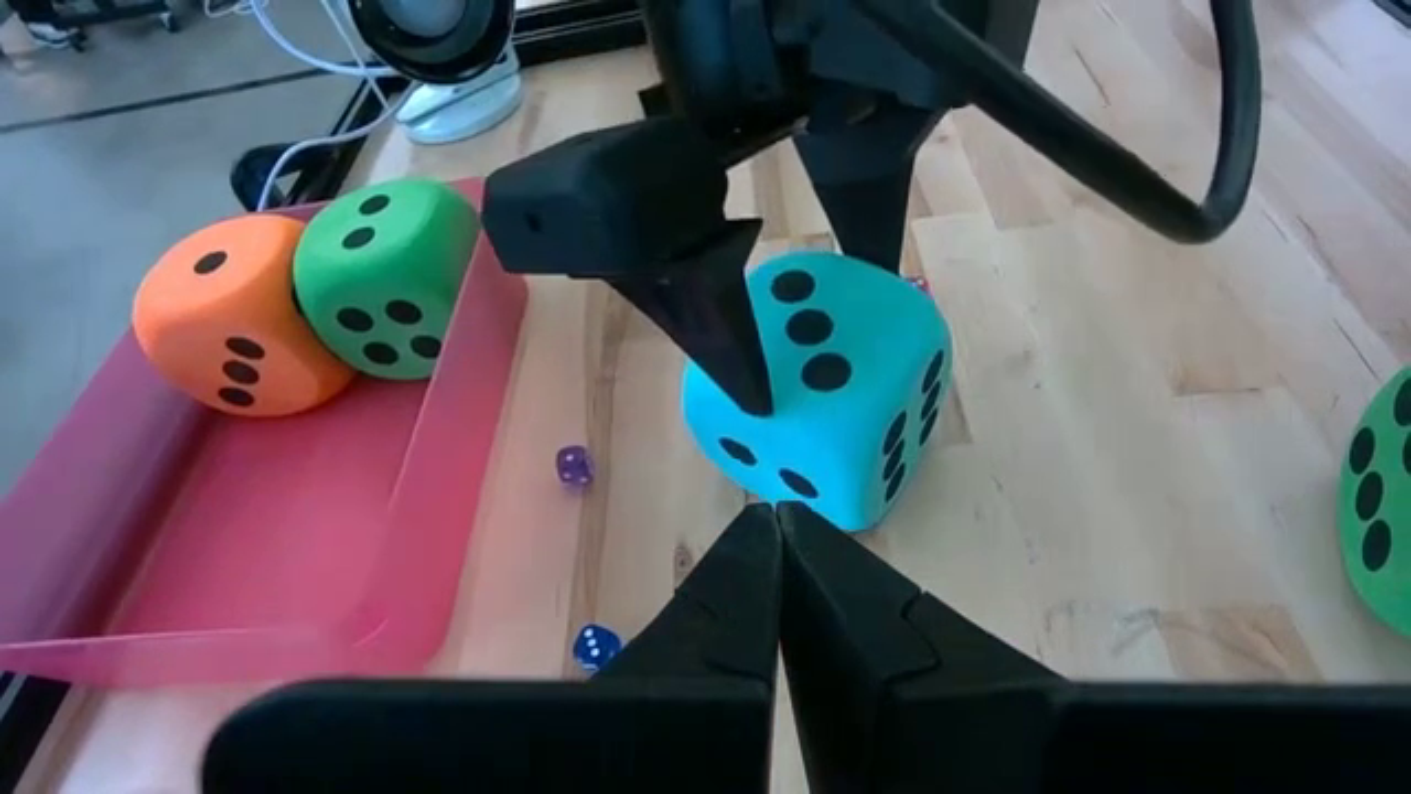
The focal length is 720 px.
xyz of the big dice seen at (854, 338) relative to the camera, in metres, axes x right, y down, z forward. Answer: (0.050, -0.023, 0.251)
